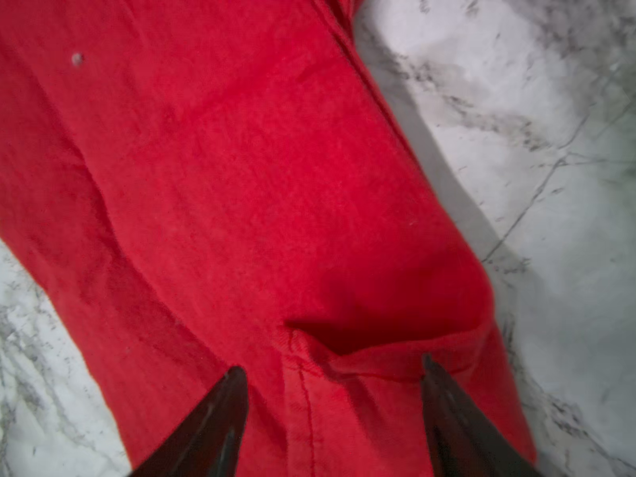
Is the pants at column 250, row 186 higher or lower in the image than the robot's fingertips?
higher
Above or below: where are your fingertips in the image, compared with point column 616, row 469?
above
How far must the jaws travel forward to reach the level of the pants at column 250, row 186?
about 64 millimeters
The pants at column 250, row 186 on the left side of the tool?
yes
